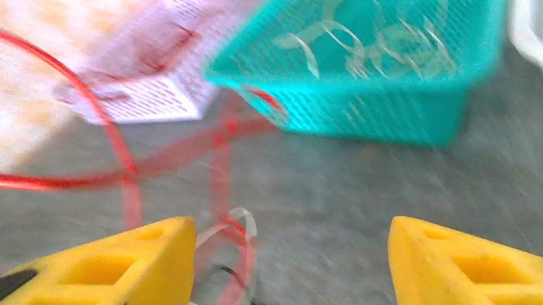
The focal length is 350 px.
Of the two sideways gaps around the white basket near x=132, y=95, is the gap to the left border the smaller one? yes
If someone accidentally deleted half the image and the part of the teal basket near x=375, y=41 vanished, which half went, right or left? right
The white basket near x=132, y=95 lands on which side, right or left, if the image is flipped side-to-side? right
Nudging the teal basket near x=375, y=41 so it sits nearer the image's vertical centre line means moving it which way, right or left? left
